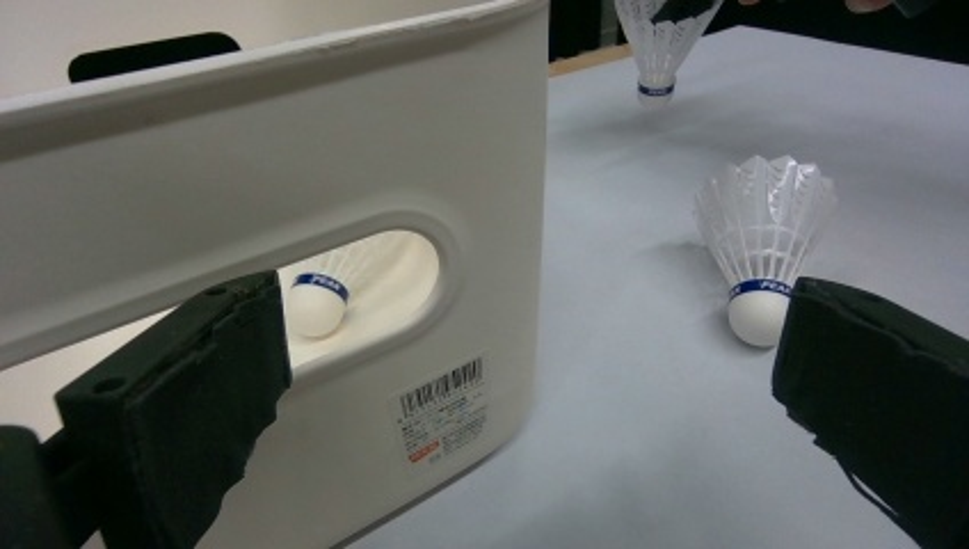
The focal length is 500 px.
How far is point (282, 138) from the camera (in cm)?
8.1
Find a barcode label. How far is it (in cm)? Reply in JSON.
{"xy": [433, 394], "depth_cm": 13.7}
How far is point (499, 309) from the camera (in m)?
0.136
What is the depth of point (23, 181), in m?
0.066
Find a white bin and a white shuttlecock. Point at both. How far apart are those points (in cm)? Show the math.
White bin: pixel (197, 170), depth ≈ 7.6 cm
White shuttlecock: pixel (764, 202), depth ≈ 21.8 cm
Difference across the image ≈ 16.9 cm
Depth difference = 21.8 - 7.6 = 14.2 cm
Distance = √(difference across the image² + depth difference²) = √(16.9² + 14.2²) = 22.1 cm
